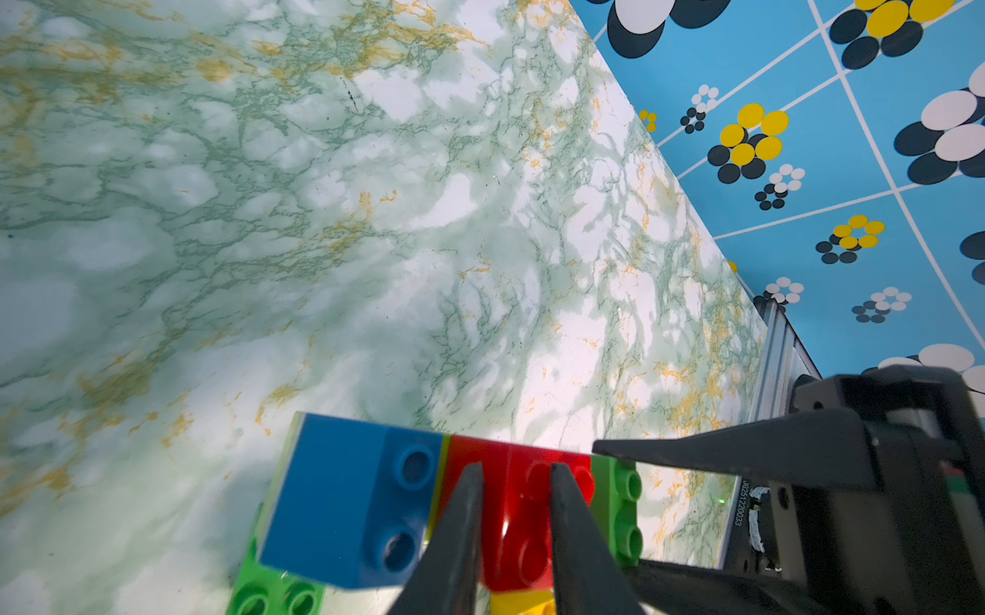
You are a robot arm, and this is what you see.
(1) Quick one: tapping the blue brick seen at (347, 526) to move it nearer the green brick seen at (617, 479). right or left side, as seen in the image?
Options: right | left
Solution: left
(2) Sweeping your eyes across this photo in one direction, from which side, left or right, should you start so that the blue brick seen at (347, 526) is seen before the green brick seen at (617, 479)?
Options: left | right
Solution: left
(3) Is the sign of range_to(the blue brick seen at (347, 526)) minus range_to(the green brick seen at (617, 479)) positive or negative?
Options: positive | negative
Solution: negative
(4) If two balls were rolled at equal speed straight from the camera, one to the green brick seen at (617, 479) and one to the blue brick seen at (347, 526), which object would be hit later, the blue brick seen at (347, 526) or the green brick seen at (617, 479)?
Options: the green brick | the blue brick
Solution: the green brick
